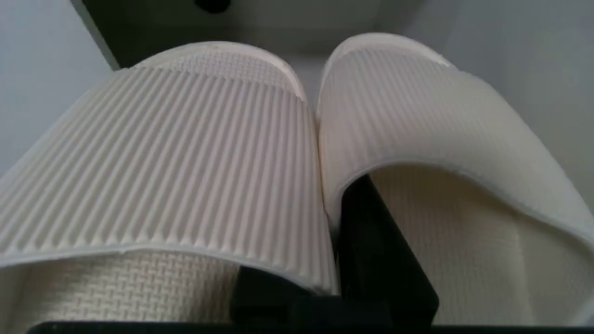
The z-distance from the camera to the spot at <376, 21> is 44.4cm.
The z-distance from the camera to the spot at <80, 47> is 21.6cm.
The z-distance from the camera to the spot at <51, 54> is 22.3cm.
